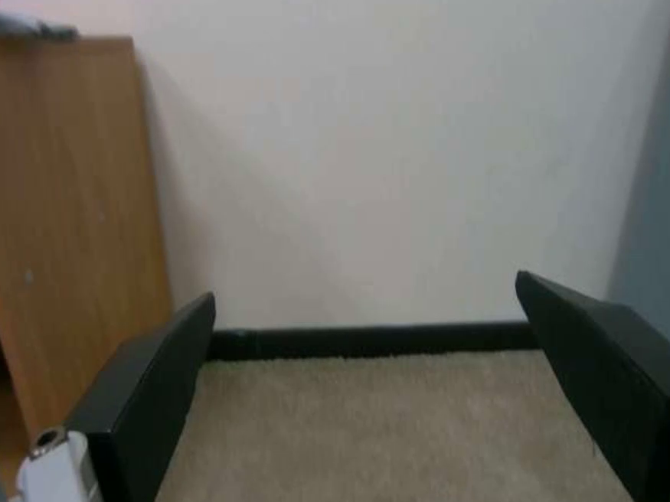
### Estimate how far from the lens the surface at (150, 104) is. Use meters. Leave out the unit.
0.586

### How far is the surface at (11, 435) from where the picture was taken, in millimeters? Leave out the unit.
515

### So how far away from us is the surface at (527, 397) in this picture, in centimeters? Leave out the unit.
67.5

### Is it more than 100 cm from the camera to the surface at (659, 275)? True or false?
false

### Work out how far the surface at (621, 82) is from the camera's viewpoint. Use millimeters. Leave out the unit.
574

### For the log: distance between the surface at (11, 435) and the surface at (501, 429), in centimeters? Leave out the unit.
74.6

